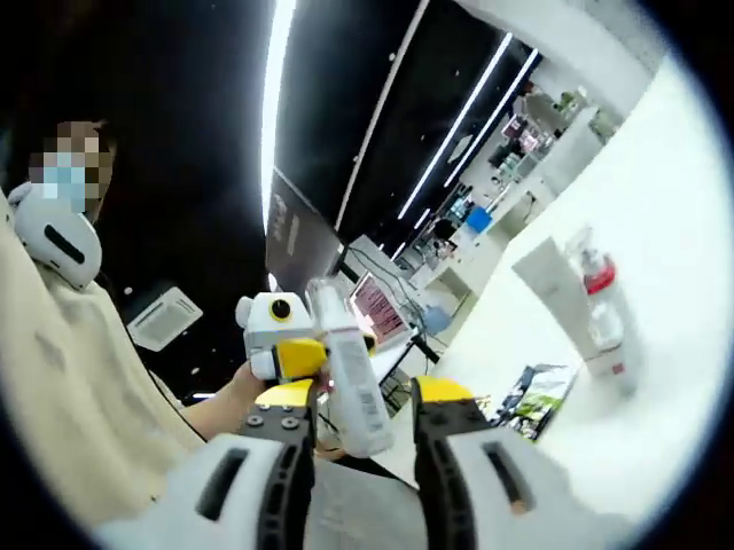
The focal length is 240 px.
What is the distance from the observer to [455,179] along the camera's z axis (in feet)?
17.371

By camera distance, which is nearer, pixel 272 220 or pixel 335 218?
pixel 272 220

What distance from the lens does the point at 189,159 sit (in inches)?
54.69

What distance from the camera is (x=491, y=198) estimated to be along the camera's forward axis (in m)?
4.880

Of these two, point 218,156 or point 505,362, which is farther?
point 218,156

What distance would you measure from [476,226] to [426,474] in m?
3.181

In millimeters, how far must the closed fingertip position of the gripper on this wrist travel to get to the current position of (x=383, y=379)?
523

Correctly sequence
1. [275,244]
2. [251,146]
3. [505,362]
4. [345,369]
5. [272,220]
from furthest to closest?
1. [251,146]
2. [275,244]
3. [272,220]
4. [505,362]
5. [345,369]

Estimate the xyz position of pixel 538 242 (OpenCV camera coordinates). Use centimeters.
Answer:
(63.1, -11.3, 70.0)

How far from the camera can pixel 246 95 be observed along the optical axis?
4.356ft

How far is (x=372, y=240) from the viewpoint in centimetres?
541.1

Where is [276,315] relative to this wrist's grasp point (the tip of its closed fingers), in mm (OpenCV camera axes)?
(-107, -9, 122)

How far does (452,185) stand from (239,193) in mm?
4948

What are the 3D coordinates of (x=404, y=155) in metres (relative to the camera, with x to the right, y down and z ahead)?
(0.703, -2.077, 3.825)

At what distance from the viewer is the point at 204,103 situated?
3.700 feet

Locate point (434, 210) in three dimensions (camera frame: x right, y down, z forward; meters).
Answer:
(1.691, -1.530, 5.515)

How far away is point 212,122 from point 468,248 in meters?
3.012

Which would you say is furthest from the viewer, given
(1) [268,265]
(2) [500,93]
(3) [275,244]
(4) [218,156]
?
(2) [500,93]

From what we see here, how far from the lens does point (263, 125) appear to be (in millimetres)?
1448

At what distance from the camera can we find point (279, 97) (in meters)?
1.326

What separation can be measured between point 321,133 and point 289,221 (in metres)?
2.122

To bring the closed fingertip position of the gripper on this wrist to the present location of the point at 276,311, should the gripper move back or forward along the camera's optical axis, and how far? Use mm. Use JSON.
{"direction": "forward", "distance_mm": 125}

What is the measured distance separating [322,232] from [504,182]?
5.264 metres

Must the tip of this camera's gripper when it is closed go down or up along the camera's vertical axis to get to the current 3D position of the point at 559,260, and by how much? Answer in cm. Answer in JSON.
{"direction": "up", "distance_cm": 6.7}

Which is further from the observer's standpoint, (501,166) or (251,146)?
(501,166)

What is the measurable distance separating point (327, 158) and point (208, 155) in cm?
154.4

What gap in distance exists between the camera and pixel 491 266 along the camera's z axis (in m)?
2.646
